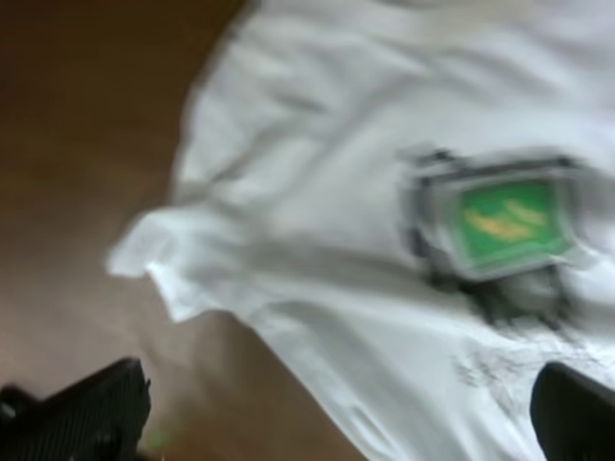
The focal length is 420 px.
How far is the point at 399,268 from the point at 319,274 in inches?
2.43

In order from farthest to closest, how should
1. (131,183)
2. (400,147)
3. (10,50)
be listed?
(10,50) > (131,183) > (400,147)

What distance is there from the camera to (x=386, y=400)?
31.1cm

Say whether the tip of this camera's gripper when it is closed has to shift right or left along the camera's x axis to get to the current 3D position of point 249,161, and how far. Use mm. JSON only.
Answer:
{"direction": "left", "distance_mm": 52}

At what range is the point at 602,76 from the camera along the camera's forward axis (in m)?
0.22

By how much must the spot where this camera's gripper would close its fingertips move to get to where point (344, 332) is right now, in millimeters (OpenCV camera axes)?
(21, 43, 221)

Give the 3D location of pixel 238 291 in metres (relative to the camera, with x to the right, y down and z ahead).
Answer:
(-0.056, 0.051, 0.352)

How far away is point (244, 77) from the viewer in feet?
1.06

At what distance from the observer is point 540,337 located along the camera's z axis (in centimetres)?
25.6

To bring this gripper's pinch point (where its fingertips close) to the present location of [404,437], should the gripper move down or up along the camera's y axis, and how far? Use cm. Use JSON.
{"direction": "down", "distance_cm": 12.3}

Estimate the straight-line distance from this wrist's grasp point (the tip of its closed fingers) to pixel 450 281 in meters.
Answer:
0.20

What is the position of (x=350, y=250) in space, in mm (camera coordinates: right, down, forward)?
(32, 15, 304)

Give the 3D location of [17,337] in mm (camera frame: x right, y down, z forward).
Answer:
(-334, 124, 504)

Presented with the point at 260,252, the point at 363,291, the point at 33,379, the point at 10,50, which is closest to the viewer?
the point at 363,291

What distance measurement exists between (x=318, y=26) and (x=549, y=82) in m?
0.16

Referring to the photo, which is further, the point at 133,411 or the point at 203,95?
the point at 203,95

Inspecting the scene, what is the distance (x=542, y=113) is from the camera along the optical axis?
0.24 m

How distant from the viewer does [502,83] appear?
9.63 inches

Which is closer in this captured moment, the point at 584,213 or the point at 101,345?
the point at 584,213

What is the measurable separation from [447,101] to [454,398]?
205 millimetres

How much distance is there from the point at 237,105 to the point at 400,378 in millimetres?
241

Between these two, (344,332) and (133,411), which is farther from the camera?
(344,332)

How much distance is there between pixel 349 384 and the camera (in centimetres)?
32.1

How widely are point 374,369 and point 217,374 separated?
15.2 centimetres

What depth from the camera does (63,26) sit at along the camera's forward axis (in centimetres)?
39.3

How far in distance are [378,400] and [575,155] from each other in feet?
0.71

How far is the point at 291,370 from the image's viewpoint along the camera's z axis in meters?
0.34
